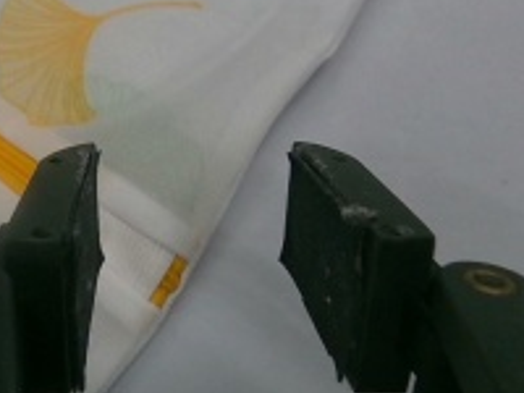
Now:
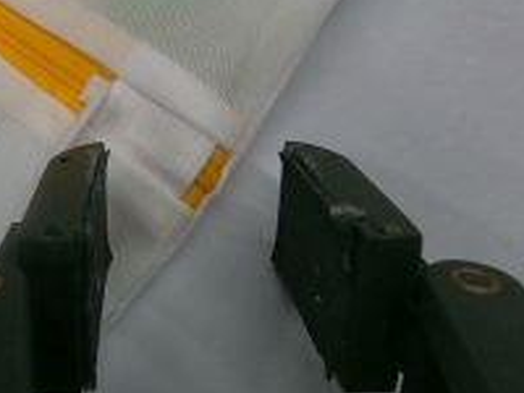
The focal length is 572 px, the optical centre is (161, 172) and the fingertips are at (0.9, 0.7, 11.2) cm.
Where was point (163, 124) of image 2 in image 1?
[132, 240]
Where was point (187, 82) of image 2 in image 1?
[150, 203]
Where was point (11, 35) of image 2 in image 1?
[14, 167]
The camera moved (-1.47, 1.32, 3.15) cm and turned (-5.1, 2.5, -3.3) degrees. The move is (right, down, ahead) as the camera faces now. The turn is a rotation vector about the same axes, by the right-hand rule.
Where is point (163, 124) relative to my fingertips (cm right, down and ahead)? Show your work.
Same point in image 1: (132, 240)
Lens distortion: small
Corrected for the turn = (132, 240) rotated by (5.1, -2.5, 3.3) degrees = (105, 186)
Disparity in y = 186 - 124 = 62 px
Pixels from centre = 186 - 172 = 14 px
Depth = (focal length * move down - pixels from centre * move ahead) / disparity = (572 * 1.32 - 14 * 3.15) / 62 = (755.04 - 44.1) / 62 = 710.94 / 62 = 11.5 cm
Right of the camera = (x - centre x) * depth / focal length = (163 - 161) * 11.5 / 572 = 0.0 cm
Down from the camera = (y - centre y) * depth / focal length = (124 - 172) * 11.5 / 572 = -1.0 cm
From the fingertips = (right, down, depth) - fingertips = (0.0, -1.0, 11.5) - (0.9, 0.7, 11.2) = (-0.9, -1.7, 0.3) cm
Is that point where the fingertips would close? maybe
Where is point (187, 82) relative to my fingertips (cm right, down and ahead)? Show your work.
Same point in image 1: (150, 203)
Lens distortion: small
Corrected for the turn = (150, 203) rotated by (5.1, -2.5, 3.3) degrees = (125, 151)
Disparity in y = 151 - 82 = 69 px
Pixels from centre = 151 - 172 = -21 px
Depth = (focal length * move down - pixels from centre * move ahead) / disparity = (572 * 1.32 - (-21) * 3.15) / 69 = (755.04 - (-66.15)) / 69 = 821.19 / 69 = 11.9 cm
Right of the camera = (x - centre x) * depth / focal length = (187 - 161) * 11.9 / 572 = 0.5 cm
Down from the camera = (y - centre y) * depth / focal length = (82 - 172) * 11.9 / 572 = -1.9 cm
From the fingertips = (right, down, depth) - fingertips = (0.5, -1.9, 11.9) - (0.9, 0.7, 11.2) = (-0.4, -2.6, 0.7) cm
Is that point where the fingertips would close? no
